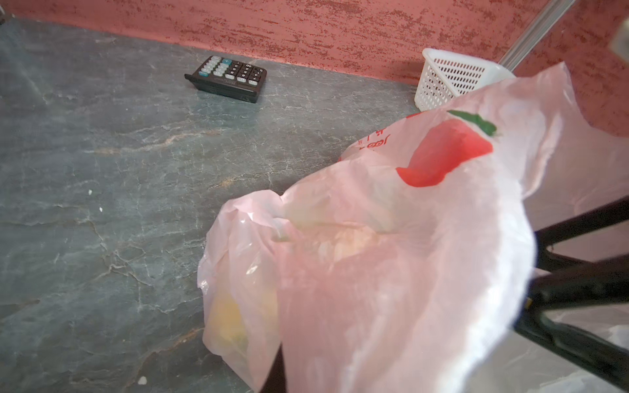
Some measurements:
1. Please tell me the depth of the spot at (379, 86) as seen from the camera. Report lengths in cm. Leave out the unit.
59.1
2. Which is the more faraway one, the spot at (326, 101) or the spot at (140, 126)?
spot at (326, 101)
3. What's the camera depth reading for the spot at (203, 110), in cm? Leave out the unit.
38.9
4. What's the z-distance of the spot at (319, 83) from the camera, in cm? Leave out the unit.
52.9
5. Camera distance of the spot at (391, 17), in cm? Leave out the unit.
52.2
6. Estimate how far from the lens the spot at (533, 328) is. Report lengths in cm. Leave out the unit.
8.5
